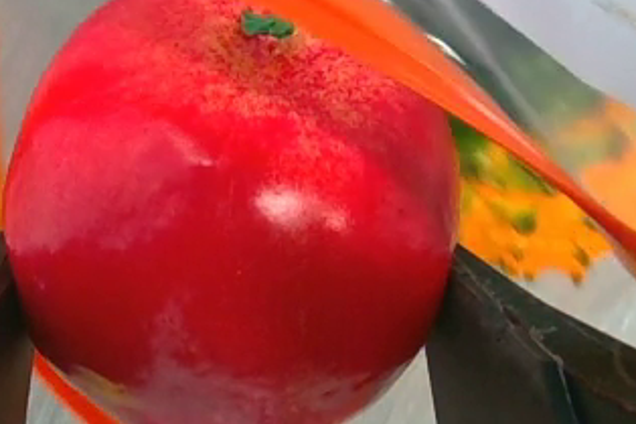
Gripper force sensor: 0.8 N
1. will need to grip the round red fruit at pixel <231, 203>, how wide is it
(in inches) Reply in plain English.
It measures about 2.7 inches.
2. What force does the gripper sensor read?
The gripper force sensor reads 0.8 N.
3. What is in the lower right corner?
A dark gripper finger
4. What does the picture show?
A shiny, round red fruit sits close to the camera between two dark gripper fingers, with orange and clear plastic-like material around it.
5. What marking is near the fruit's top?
Yellowish speckles
